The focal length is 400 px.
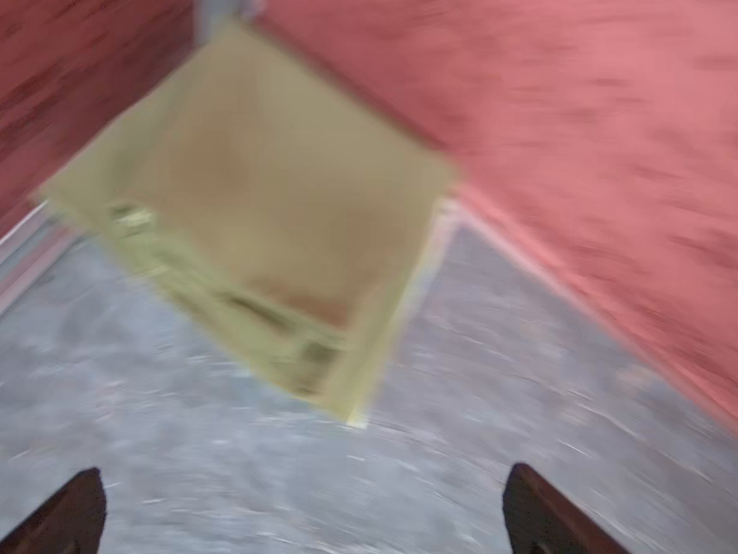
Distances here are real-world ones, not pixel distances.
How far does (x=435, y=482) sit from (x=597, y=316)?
8.75 inches

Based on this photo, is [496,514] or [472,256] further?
[472,256]

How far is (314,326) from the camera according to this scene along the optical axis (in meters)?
0.25

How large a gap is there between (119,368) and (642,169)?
0.38 meters

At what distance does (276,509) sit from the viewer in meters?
0.26

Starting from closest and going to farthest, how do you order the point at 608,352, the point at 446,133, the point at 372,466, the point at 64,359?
1. the point at 64,359
2. the point at 372,466
3. the point at 446,133
4. the point at 608,352

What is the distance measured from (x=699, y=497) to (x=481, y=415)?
0.700ft

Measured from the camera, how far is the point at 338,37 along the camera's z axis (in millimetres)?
340

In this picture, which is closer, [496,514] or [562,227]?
[496,514]

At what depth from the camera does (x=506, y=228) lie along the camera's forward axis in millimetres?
414

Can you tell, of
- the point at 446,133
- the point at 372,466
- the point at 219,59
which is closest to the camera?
the point at 219,59

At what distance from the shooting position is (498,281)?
387 millimetres

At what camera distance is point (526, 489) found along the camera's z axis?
0.308ft

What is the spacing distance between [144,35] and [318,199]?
0.19 metres

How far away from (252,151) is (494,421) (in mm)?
267

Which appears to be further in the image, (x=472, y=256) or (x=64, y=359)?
(x=472, y=256)

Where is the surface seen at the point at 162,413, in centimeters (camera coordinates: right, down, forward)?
(-13.4, 8.2, 24.8)

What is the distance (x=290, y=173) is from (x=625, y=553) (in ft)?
0.77

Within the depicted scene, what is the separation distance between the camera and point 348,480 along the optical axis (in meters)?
0.29

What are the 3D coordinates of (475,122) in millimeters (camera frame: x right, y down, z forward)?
(84, -118, 345)

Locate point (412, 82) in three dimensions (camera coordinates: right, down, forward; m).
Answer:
(0.034, -0.151, 0.341)

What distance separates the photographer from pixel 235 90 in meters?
0.26

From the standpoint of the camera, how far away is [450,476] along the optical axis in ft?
1.04
